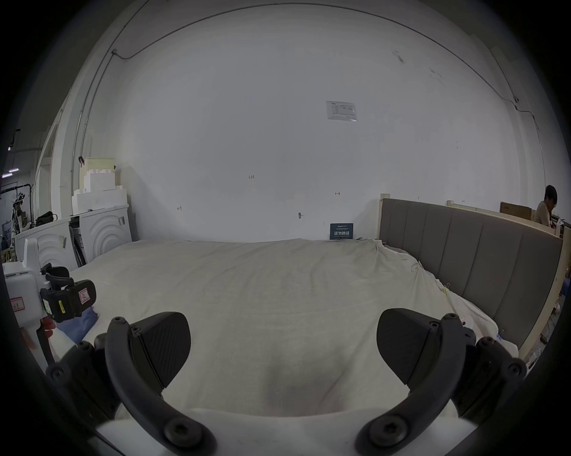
Range to point (x=225, y=257)? -> Roughly 33.7 inches.
Depth check: which is nearer the camera, point (x=212, y=344) or point (x=388, y=190)? -> Point (x=212, y=344).
Need depth of point (x=314, y=242) from the camera. -> Roughly 42.7 inches.
Please report the distance between the lens and point (x=156, y=310). -> Roughly 15.5 inches.
What's the distance to point (x=208, y=217) from the camera position? -> Roughly 47.9 inches.
